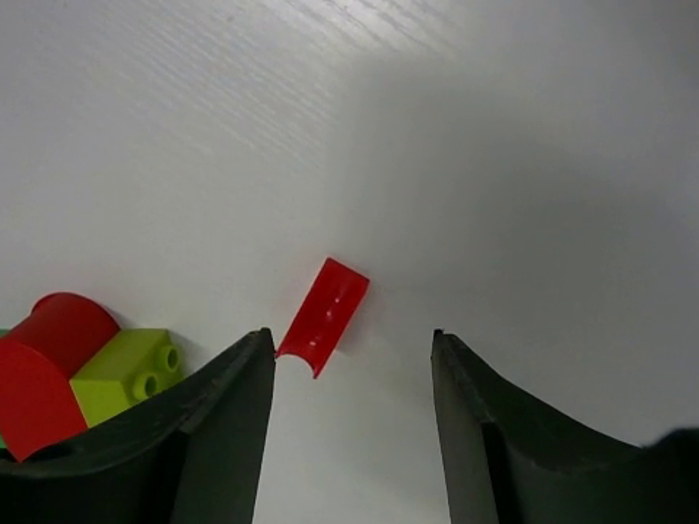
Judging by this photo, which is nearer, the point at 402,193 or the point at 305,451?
the point at 402,193

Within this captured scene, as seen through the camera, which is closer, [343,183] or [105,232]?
[343,183]

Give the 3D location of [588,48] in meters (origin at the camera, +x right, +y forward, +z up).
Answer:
(0.060, 0.141, 0.054)

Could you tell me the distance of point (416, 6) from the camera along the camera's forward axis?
14.6cm

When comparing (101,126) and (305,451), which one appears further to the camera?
(305,451)

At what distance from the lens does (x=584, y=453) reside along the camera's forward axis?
0.227ft

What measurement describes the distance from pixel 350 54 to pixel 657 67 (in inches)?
3.09

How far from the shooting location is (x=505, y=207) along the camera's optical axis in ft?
0.539

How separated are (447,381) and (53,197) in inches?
5.85

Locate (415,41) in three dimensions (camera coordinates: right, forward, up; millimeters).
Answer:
(17, 150, 58)

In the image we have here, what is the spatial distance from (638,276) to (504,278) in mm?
39

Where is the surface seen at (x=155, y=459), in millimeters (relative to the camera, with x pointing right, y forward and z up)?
(-25, 74, -25)

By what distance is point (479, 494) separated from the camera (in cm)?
8.8

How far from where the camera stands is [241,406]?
0.117m

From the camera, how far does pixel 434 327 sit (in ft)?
0.617

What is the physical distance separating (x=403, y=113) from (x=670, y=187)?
0.249ft

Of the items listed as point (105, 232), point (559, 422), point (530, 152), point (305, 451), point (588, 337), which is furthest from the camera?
point (305, 451)

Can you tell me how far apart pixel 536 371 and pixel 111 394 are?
140mm

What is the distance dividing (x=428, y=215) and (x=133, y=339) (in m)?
0.115

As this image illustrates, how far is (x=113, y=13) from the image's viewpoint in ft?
0.536

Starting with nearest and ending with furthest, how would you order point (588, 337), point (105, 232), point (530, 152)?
point (530, 152) → point (588, 337) → point (105, 232)

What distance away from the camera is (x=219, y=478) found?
3.97 inches

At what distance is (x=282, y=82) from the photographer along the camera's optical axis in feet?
0.532
